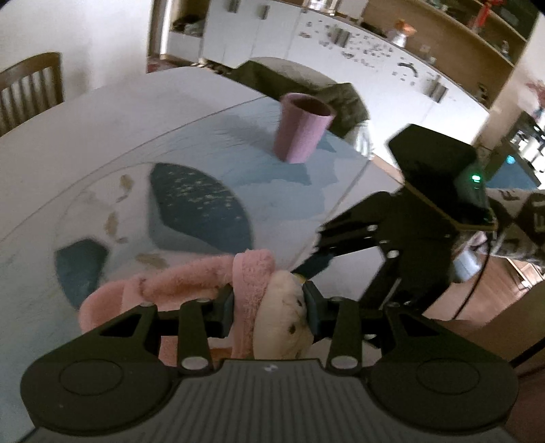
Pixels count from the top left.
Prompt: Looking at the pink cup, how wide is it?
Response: Probably around 2.9 inches.

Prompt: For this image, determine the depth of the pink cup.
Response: 14.1 inches.

